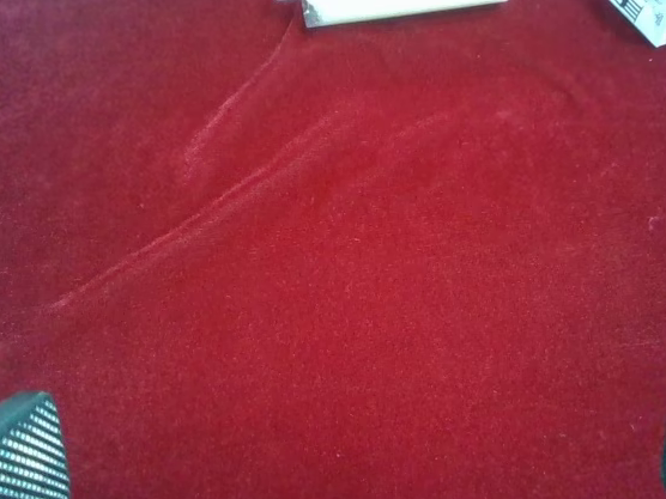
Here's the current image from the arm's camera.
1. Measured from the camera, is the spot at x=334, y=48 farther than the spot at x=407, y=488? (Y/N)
Y.
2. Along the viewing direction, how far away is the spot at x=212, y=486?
35.5 centimeters.
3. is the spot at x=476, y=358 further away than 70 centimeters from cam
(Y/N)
N.
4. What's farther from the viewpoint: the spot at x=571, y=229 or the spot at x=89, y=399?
The spot at x=571, y=229.
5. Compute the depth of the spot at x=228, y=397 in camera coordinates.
38.2 centimeters.
